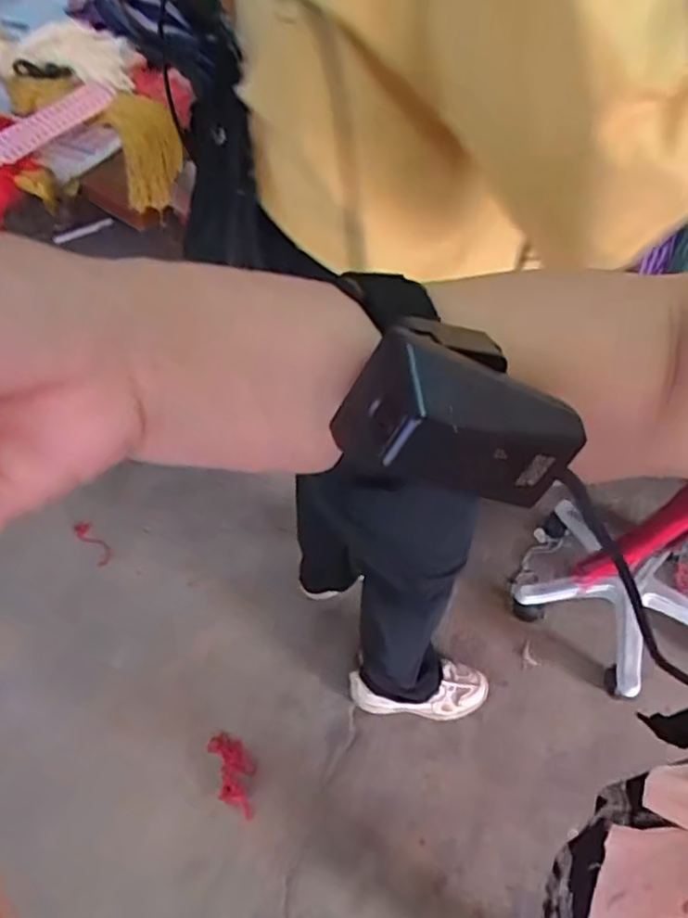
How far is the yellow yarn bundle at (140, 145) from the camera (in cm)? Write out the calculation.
Edges: (120, 93), (160, 212)
True size: about 24.3 cm
Apparent size = sqrt((160 - 120)^2 + (212 - 93)^2) = 126 px
Focal length: about 650 px
Depth = focal length * true size / apparent size = 650 * 24.3 / 126 = 125.4 cm
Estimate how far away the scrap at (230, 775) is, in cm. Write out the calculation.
Edges: (225, 733), (246, 818)
True size: about 14.7 cm
Apparent size = sqrt((246 - 225)^2 + (818 - 733)^2) = 88 px
Depth = focal length * true size / apparent size = 650 * 14.7 / 88 = 108.6 cm
